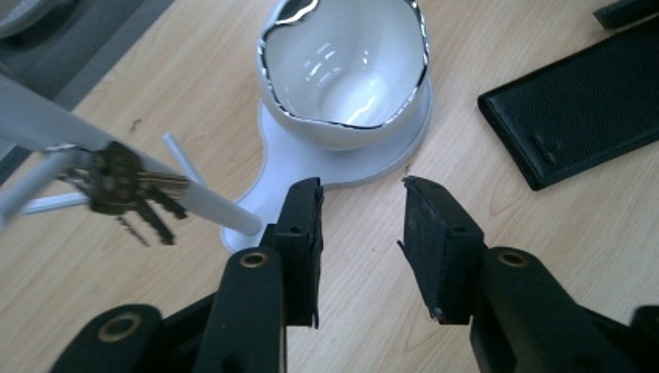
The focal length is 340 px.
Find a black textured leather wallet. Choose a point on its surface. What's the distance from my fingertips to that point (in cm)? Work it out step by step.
Where the fingertips would meet: pixel (358, 209), depth ≈ 11.4 cm
Black textured leather wallet: pixel (572, 115), depth ≈ 26.9 cm
Forward = object depth - fingertip depth = 26.9 - 11.4 = 15.5 cm
Right of the fingertips ≈ 18.6 cm
Down from the fingertips ≈ -6.5 cm
Distance = √(forward² + right² + down²) = √(15.5² + 18.6² + (-6.5)²) = 25.1 cm
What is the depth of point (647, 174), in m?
0.258
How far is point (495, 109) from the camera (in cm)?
28.4
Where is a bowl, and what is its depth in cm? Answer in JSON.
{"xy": [342, 58], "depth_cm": 32.0}
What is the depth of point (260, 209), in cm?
30.7
